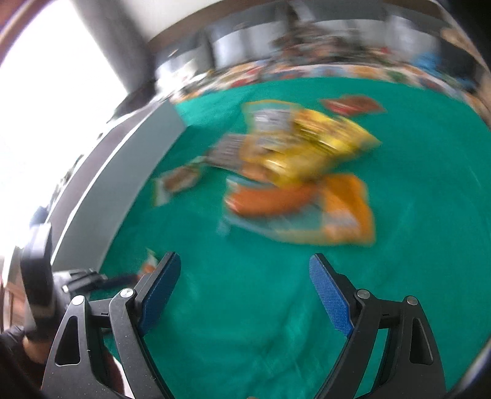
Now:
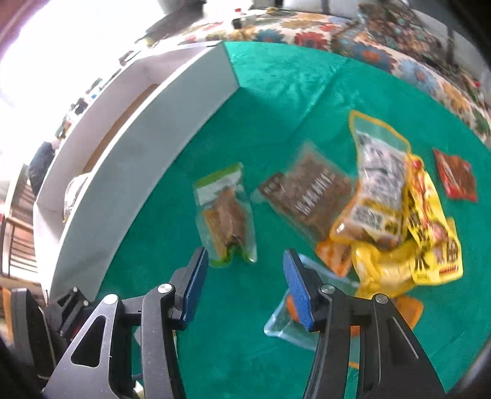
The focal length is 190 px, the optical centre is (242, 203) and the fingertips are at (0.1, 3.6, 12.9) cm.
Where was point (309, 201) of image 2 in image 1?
[229, 152]
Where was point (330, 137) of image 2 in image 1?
[244, 126]
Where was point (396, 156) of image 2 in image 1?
[283, 111]
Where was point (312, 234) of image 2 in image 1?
[236, 168]
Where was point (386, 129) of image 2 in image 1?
[274, 102]
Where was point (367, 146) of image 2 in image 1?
[260, 115]
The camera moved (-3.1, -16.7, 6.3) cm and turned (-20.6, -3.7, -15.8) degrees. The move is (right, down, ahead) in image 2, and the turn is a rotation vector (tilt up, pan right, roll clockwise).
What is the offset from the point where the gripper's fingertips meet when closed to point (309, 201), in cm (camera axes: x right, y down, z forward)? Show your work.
In image 1: (229, 152)
Lens distortion: small
Corrected for the turn = (229, 152) rotated by (20.6, 3.7, 15.8) degrees = (268, 68)
Shift in y = 68 - 201 = -133 px
Pixels from centre = 68 - 203 = -135 px
Depth = (focal length * move down - pixels from centre * move ahead) / shift = (190 * (-16.7) - (-135) * 6.3) / (-133) = (-3173 - (-850.5)) / (-133) = -2322.5 / (-133) = 17.5 cm
Right of the camera ≈ 6.4 cm
Down from the camera ≈ -0.2 cm
From the fingertips = (right, down, depth) - fingertips = (6.4, -0.2, 17.5) - (0.1, 3.6, 12.9) = (6.3, -3.8, 4.6) cm
Between the fingers? no
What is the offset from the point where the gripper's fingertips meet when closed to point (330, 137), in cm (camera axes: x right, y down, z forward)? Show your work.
In image 1: (244, 126)
Lens distortion: large, but it has little effect on this depth
Corrected for the turn = (244, 126) rotated by (20.6, 3.7, 15.8) degrees = (296, 35)
Shift in y = 35 - 137 = -102 px
Pixels from centre = 35 - 203 = -168 px
Depth = (focal length * move down - pixels from centre * move ahead) / shift = (190 * (-16.7) - (-168) * 6.3) / (-102) = (-3173 - (-1058.4)) / (-102) = -2114.6 / (-102) = 20.7 cm
Right of the camera ≈ 10.9 cm
Down from the camera ≈ -8.2 cm
From the fingertips = (right, down, depth) - fingertips = (10.9, -8.2, 20.7) - (0.1, 3.6, 12.9) = (10.8, -11.8, 7.8) cm
Between the fingers? no
